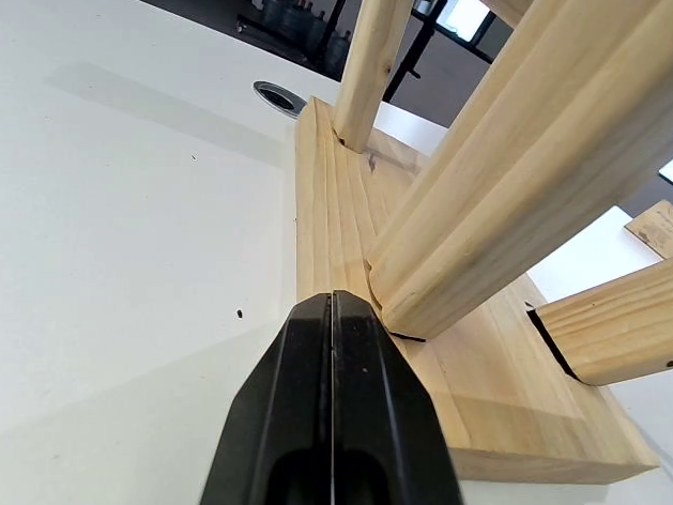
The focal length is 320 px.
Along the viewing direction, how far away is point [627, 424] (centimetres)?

13.4

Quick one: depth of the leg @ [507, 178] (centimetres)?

8.0

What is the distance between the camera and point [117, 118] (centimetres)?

16.3

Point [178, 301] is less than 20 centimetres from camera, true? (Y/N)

Y

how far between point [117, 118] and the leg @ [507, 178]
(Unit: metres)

0.176

